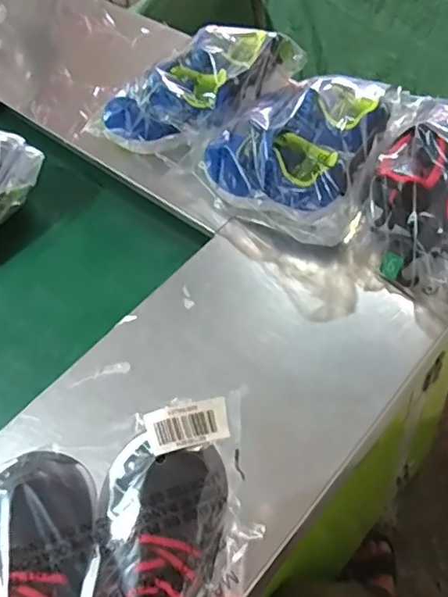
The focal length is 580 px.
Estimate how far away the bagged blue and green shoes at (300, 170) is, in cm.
58.7
